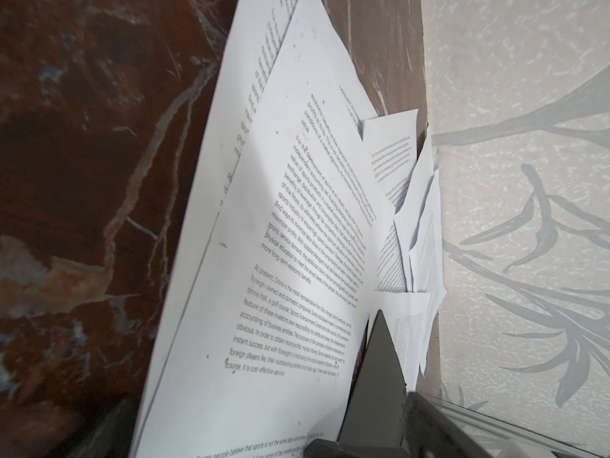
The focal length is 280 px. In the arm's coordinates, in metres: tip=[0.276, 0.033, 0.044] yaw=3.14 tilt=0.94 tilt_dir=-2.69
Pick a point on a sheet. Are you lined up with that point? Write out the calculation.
Sheet: pixel (390, 132)
Where the gripper would land, going straight down: (193, 372)
Error right in the picture ≈ 0.251 m
Error up in the picture ≈ 0.142 m
Picture right, in the arm's axes = (cos(yaw), sin(yaw)) = (cos(3.14), sin(3.14)) = (-1.000, 0.002)
Picture up, in the arm's axes = (-sin(yaw), cos(yaw)) = (-0.002, -1.000)
Move = error right × picture right + error up × picture up = 0.251 × (-1.000, 0.002) + 0.142 × (-0.002, -1.000) = (-0.251, -0.141) m
Target = tip + move = (0.276, 0.033) + (-0.251, -0.141) = (0.025, -0.108) m
Length of the move = √((-0.251)² + (-0.141)²) = 0.288 m
Lined up (within 0.02 m)? 0.288 ≥ 0.02, so no
